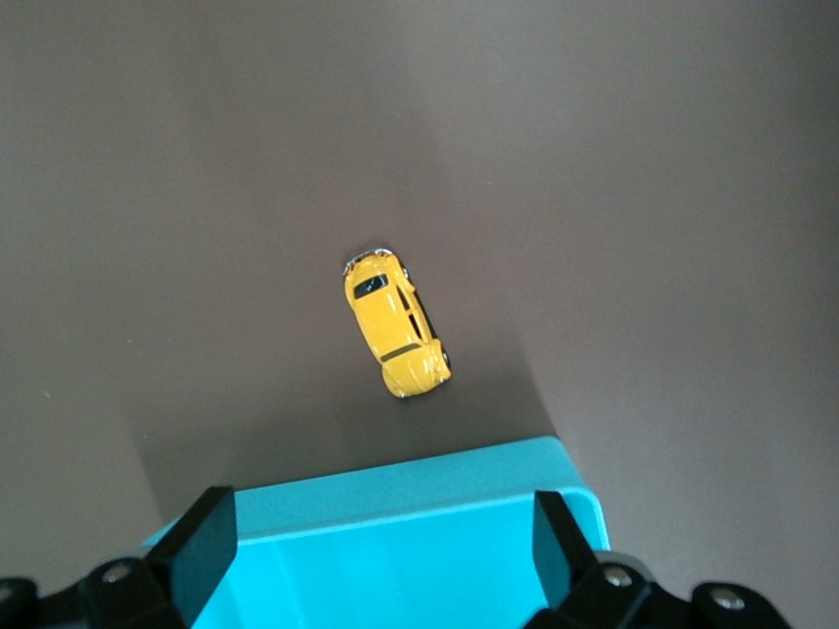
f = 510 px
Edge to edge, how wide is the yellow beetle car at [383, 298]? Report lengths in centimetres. It's about 4.6 centimetres across.
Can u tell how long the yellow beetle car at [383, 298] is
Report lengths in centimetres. It's about 10.8 centimetres long.
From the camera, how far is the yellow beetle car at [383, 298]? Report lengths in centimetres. Maybe 34.8 centimetres.
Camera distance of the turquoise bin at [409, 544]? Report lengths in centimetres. Somewhere near 40.9 centimetres.
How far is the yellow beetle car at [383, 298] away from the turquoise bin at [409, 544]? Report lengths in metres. Estimated: 0.207 metres.
